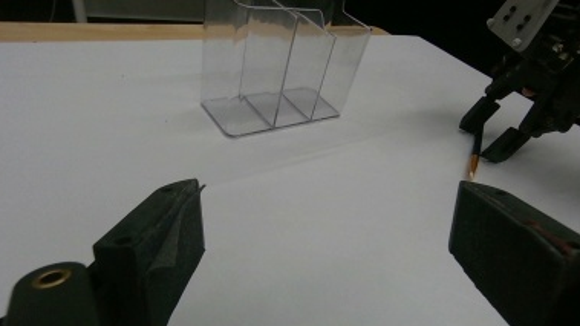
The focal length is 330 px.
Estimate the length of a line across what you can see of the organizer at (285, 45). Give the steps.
Actual span ≈ 13.3 cm
Edge pixels: (202, 68), (357, 68)
Span in pixels = 357 - 202 = 155 px
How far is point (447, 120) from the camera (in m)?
0.391
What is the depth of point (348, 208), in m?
0.237
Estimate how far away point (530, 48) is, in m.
0.294
